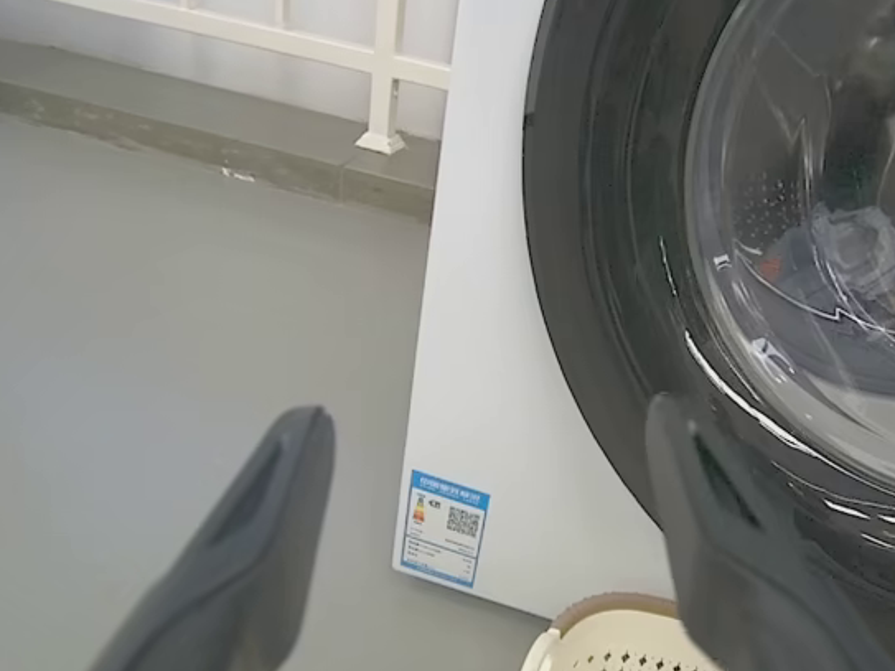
Prompt: What would you say the width of the blue sticker is?
Response: 5.9 cm

Prompt: What distance is there between the blue sticker located at column 445, row 510 and the white railing located at column 394, row 68?
Response: 74.7 cm

